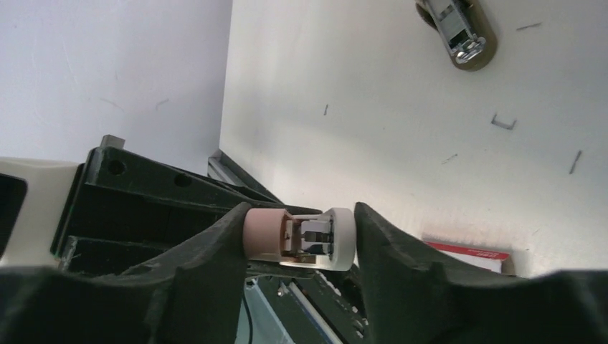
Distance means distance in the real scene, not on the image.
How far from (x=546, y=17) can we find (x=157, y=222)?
24.3 cm

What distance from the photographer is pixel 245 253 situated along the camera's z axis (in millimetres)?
127

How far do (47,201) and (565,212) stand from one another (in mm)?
266

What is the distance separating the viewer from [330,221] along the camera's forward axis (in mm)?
129

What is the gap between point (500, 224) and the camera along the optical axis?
188 mm

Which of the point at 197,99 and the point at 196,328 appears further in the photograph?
the point at 197,99

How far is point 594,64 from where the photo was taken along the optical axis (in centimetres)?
15.1

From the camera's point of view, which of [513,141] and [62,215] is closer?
[62,215]

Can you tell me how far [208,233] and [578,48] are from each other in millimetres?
198

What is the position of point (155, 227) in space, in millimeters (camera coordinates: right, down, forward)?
(-84, 30, 169)

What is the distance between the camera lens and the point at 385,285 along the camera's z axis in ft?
0.311

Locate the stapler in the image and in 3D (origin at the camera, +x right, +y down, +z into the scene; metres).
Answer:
(269,235), at (-0.015, 0.025, 0.122)

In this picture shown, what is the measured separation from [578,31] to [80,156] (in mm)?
763

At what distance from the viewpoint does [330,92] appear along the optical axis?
0.339 metres

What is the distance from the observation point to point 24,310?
3.2 cm

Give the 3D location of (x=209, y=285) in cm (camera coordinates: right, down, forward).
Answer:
(-2.6, 3.0, 8.2)

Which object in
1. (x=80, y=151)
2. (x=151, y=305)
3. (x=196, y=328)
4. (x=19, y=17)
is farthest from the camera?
(x=80, y=151)

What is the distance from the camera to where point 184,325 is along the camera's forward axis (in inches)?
2.58
